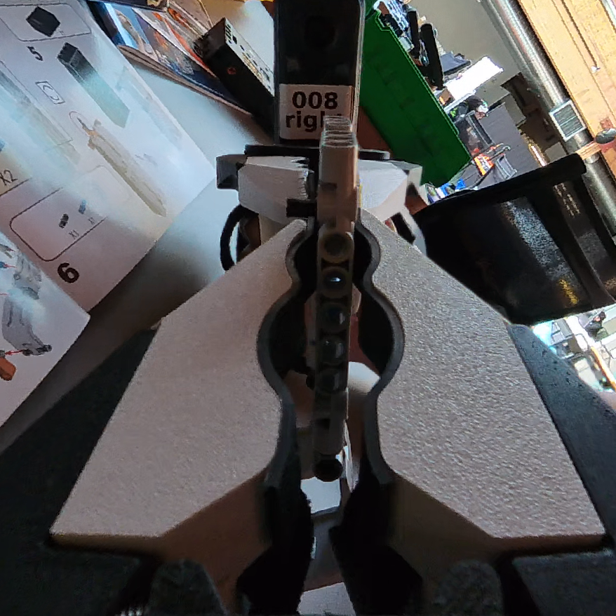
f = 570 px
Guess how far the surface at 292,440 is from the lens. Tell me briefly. That's 7.8 centimetres.
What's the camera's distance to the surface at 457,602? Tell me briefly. It's about 5.9 centimetres away.
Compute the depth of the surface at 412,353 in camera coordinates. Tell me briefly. Looks like 9.0 centimetres.
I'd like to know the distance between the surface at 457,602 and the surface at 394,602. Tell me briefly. Close to 14.0 centimetres.
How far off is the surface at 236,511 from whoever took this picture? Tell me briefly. Around 7.1 centimetres.
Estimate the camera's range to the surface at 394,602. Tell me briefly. Approximately 18.3 centimetres.
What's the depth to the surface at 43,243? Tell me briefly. It's about 20.0 centimetres away.
